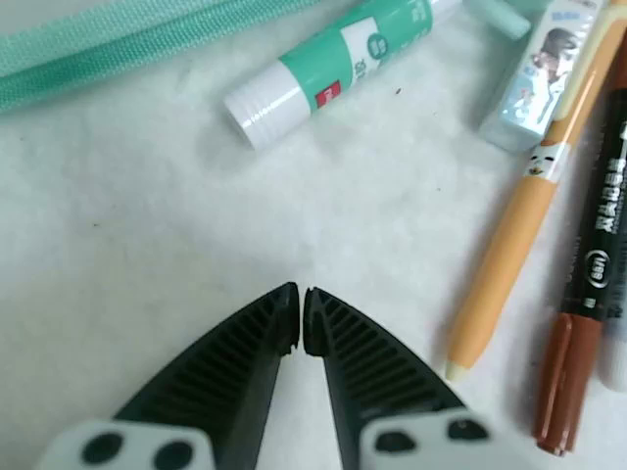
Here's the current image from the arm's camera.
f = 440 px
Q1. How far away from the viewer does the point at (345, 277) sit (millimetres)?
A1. 157

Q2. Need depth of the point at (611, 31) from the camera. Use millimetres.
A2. 158

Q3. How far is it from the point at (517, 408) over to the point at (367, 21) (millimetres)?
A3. 143

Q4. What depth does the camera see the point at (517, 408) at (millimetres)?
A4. 156

